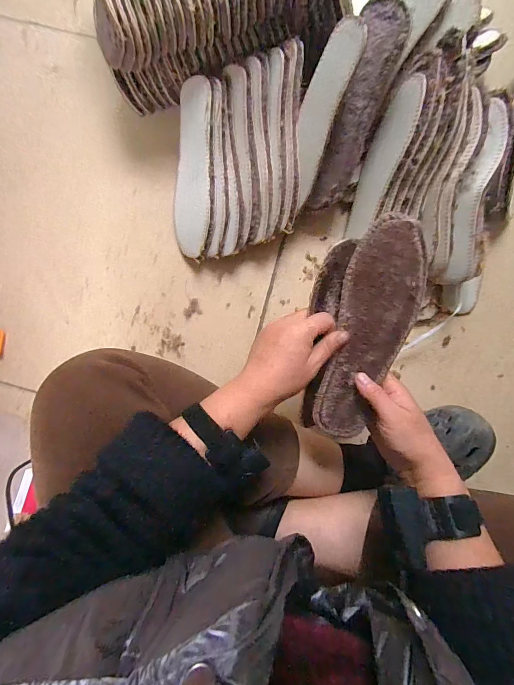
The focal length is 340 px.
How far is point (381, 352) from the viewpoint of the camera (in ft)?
1.208

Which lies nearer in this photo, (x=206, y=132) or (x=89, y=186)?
(x=206, y=132)

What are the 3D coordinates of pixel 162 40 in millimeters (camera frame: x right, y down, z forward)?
(-124, -398, 445)

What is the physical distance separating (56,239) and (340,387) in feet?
1.772

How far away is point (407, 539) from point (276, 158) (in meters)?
0.493

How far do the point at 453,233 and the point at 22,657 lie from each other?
555mm

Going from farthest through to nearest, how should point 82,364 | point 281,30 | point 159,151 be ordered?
1. point 159,151
2. point 281,30
3. point 82,364

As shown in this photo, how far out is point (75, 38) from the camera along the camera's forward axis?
1.927ft

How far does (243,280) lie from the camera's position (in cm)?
55.5

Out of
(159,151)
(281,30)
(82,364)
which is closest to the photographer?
(82,364)

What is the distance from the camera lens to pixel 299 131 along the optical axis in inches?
18.50

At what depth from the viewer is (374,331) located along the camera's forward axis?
1.204 feet

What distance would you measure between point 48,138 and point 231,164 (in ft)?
1.140

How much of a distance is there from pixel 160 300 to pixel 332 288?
31.6cm

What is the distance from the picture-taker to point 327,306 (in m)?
0.374

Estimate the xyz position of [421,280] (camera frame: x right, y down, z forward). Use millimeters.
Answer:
(172, -65, 352)

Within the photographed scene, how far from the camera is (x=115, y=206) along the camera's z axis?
22.78 inches

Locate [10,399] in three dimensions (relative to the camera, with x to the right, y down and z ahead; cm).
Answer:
(-43.4, 10.1, 59.3)

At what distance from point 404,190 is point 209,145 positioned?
281 millimetres

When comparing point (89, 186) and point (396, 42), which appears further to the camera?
point (89, 186)

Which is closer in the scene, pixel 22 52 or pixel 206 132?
pixel 206 132

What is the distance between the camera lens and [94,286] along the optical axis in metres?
0.576

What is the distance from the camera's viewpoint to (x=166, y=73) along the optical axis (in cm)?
49.0
